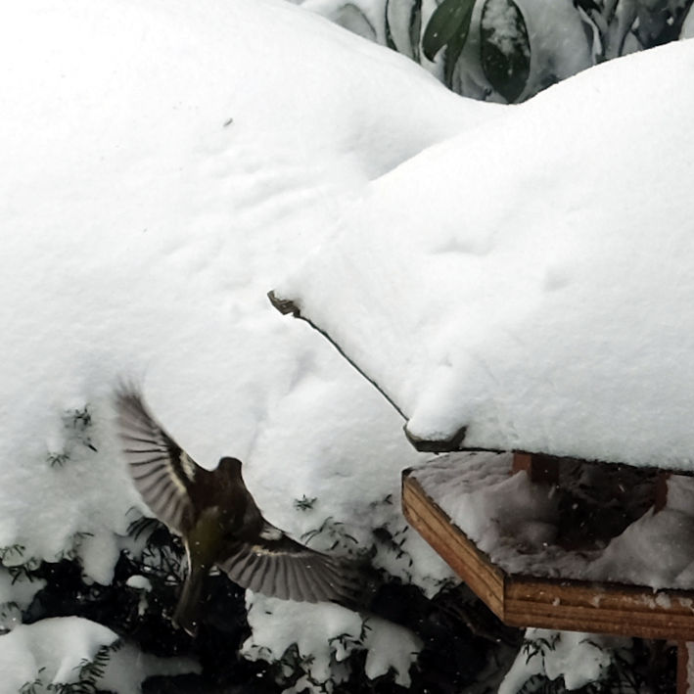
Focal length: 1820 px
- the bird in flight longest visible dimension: 0.3 m.
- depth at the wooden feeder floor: 1.3 m.
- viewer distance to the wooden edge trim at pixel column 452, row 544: 1.4 m.
